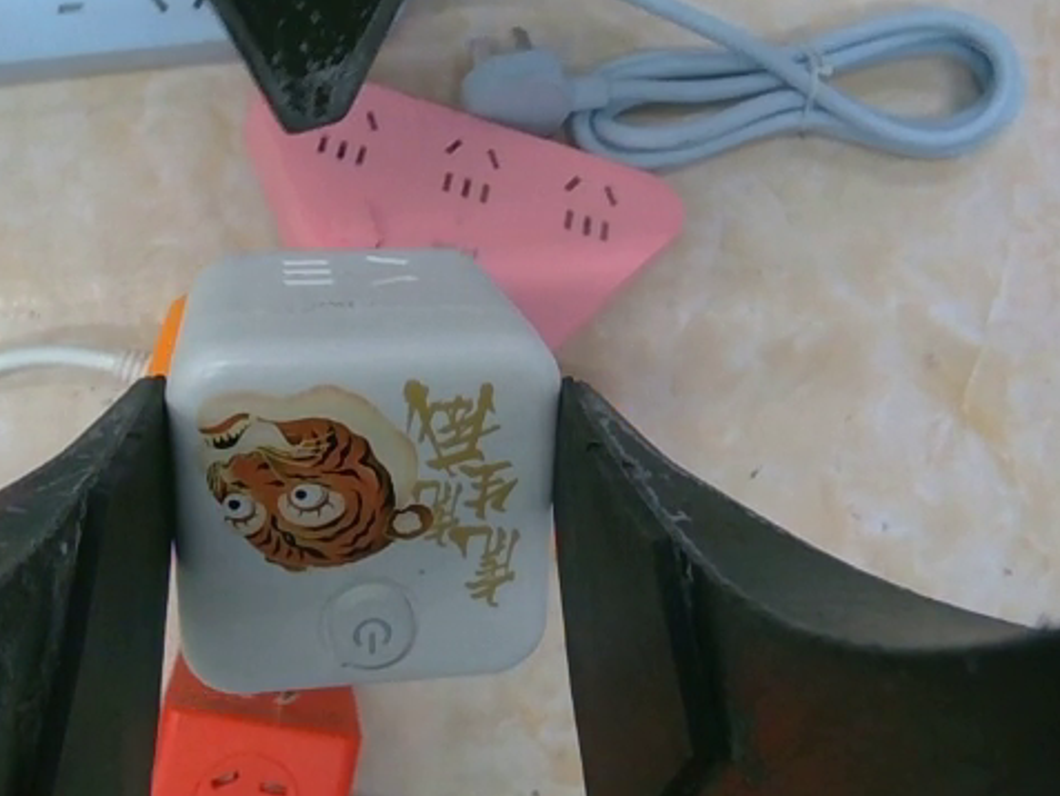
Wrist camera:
<question>Which way, right or left, should you tell someone standing behind the camera and facing the same way to turn so the white tiger-print socket cube at (365,374) is straight ahead?</question>
<answer>Left.</answer>
<question>Using a depth slice that isolates whichever of the white tiger-print socket cube at (365,374) and the plug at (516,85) is nearer, would the slice contain the plug?</question>
<answer>No.</answer>
